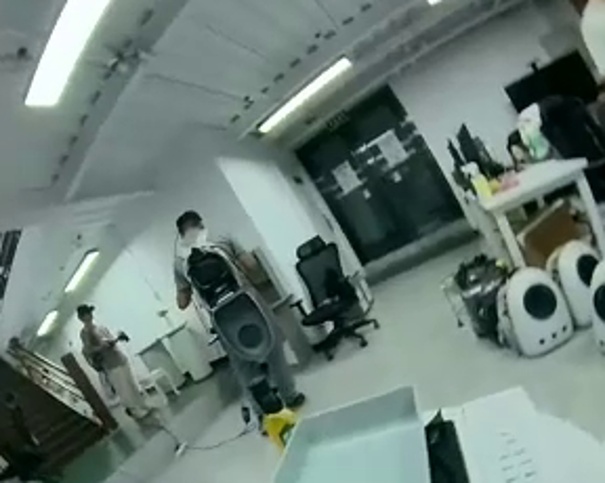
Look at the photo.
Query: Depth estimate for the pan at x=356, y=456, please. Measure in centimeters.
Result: 29.7 centimeters
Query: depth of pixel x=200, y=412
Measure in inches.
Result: 103.9 inches
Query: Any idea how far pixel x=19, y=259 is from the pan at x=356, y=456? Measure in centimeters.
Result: 456.1 centimeters
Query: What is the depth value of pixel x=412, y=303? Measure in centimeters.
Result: 321.7 centimeters
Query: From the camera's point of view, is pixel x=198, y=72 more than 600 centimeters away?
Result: Nope
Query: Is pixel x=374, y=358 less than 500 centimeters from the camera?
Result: Yep
